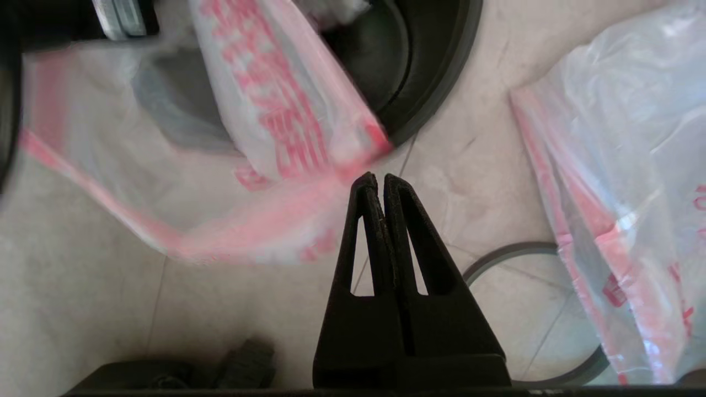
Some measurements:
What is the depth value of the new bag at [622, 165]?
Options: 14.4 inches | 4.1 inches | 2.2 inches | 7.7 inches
14.4 inches
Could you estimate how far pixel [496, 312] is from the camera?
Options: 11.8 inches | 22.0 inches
22.0 inches
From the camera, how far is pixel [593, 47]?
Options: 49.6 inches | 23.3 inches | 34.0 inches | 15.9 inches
15.9 inches
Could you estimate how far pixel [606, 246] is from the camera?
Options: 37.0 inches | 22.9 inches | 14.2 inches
14.2 inches
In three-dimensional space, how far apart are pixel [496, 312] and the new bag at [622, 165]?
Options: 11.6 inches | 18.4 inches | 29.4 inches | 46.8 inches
11.6 inches
